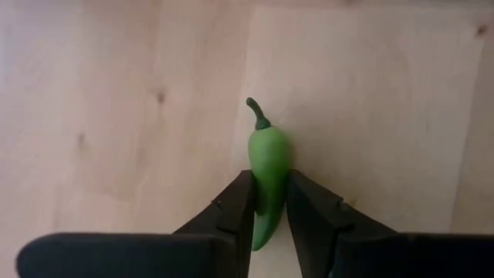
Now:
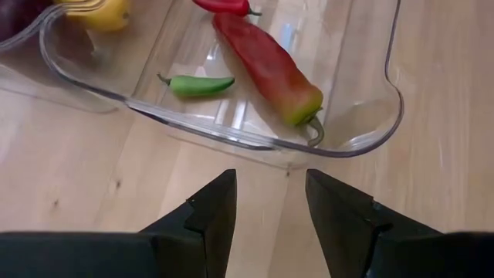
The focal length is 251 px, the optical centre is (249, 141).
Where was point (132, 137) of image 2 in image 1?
[165, 18]
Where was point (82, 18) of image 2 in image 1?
out of view
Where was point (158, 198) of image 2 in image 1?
[227, 110]
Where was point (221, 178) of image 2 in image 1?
on the gripper
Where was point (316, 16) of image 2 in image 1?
out of view
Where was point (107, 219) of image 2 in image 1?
[156, 154]
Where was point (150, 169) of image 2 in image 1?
[204, 65]
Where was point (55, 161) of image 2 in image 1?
[66, 78]
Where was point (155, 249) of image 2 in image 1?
on the gripper
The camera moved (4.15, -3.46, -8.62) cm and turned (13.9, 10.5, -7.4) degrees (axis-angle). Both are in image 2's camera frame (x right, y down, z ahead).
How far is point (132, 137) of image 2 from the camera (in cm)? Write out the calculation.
Match in image 1: (165, 18)
Lens distortion: small
Without the rotation = (165, 18) rotated by (-13.9, -10.5, 7.4) degrees = (133, 69)
Parallax in y = 69 − 137 = -68 px
Pixels from centre = 69 − 141 = -72 px
Depth = (focal length × move down − pixels from centre × move ahead) / parallax = (251 × (-3.46) − (-72) × (-8.62)) / (-68) = (-868.46 − 620.64) / (-68) = -1489.1 / (-68) = 21.9 cm
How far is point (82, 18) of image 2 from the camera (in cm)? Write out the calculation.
Match in image 1: out of view, so can't triangulate
Depth by eye ≈ 20.0 cm
